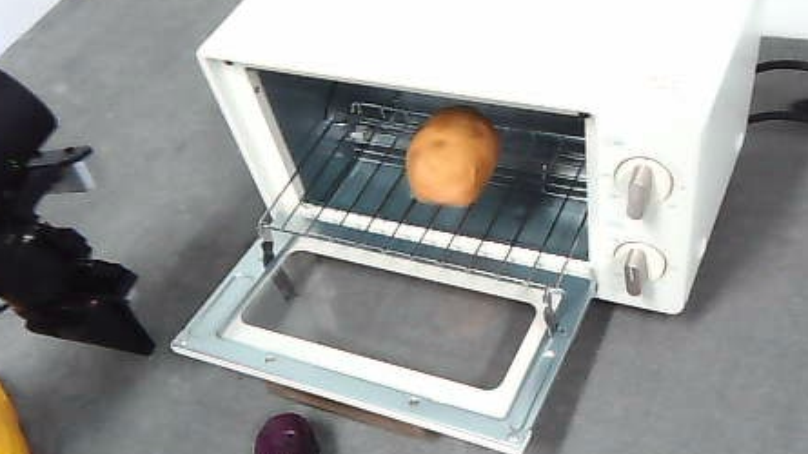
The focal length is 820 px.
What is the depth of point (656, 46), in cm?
51.8
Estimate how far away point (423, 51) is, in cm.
54.7
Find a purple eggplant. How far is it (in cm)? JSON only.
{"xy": [284, 449], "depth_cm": 57.5}
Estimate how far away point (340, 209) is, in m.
0.691
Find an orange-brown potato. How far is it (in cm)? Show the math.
Pixel: (453, 151)
Edge pixels: (407, 157), (498, 157)
Size in the image = 498 − 407 = 91 px
True size ≈ 6.8 cm
Depth = focal length × true size / size in the image = 820 × 6.8 / 91 = 61.3 cm
